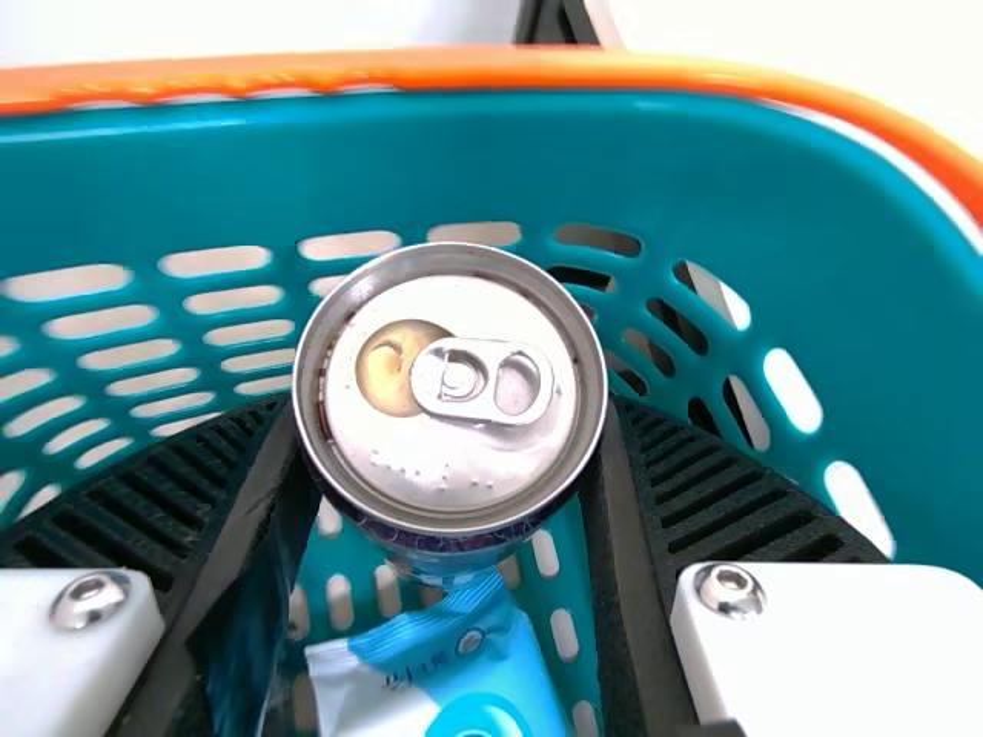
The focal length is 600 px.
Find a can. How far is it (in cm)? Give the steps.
Position in the image: (452, 376)
Edge pixels: (336, 506), (561, 286)
Span in pixels = sqrt((561 - 336)**2 + (506 - 286)**2) = 315 px
Physical span ~ 5.8 cm
Depth = focal length * physical span / span in pixels = 600 * 5.8 / 315 = 11.0 cm
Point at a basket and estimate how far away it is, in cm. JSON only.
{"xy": [178, 231], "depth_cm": 13.9}
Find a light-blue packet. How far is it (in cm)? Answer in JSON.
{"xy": [452, 668], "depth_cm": 20.9}
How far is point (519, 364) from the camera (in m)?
0.109
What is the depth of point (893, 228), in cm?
11.5
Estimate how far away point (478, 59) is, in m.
0.120
